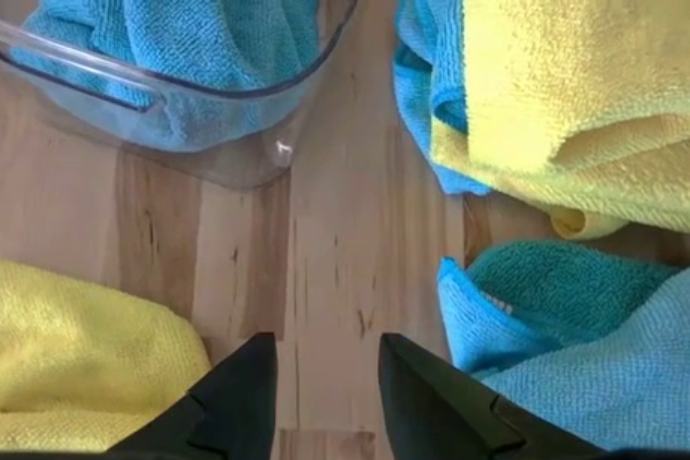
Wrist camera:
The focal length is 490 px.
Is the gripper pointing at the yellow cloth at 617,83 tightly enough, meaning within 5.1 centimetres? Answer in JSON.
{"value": false}

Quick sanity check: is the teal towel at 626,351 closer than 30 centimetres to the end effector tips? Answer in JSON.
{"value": true}

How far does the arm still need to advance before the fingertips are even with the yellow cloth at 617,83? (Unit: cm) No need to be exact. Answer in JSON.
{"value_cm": 8}

